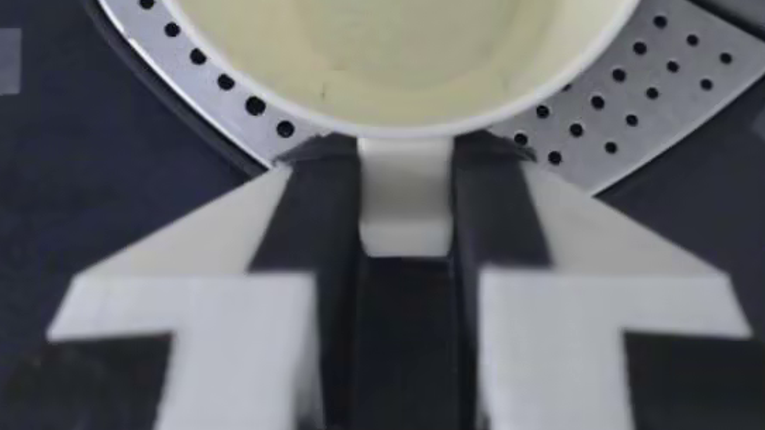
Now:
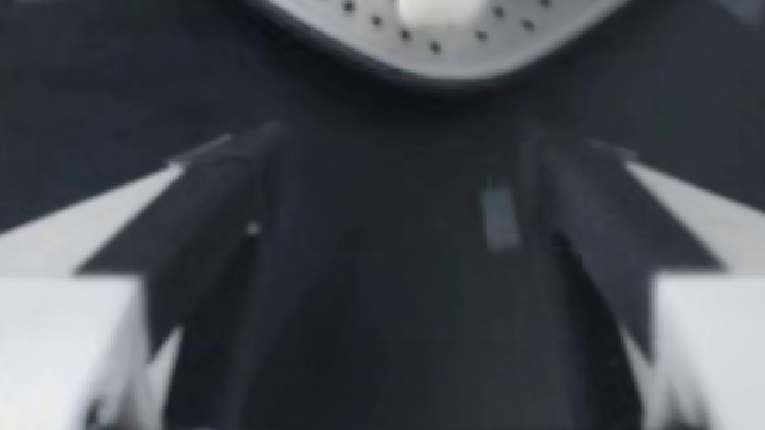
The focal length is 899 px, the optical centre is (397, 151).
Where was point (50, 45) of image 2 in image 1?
out of view
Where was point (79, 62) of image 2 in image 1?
[13, 172]
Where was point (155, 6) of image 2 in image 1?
[105, 111]
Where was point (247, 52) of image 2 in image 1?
[205, 173]
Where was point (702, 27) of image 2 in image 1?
[748, 177]
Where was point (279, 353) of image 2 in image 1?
out of view
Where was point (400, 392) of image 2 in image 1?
out of view
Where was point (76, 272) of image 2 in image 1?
on the gripper
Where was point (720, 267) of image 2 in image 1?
on the gripper
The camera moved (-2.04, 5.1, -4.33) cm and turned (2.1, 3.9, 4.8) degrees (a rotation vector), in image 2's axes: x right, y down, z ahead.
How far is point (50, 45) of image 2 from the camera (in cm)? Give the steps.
Match in image 1: out of view, so can't triangulate
Depth by eye ≈ 27.6 cm
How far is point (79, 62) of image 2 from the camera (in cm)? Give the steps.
Match in image 1: (13, 172)
Lens distortion: small
Without the rotation = (13, 172) rotated by (-2.1, -3.9, -4.8) degrees = (-58, 242)
Disparity in y = 242 - 62 = 180 px
Pixels from centre = 242 - 151 = 91 px
Depth = (focal length · move down - pixels from centre · move ahead) / disparity = (899 · 5.1 - 91 · (-4.33)) / 180 = (4584.9 - (-394.03)) / 180 = 4978.93 / 180 = 27.7 cm
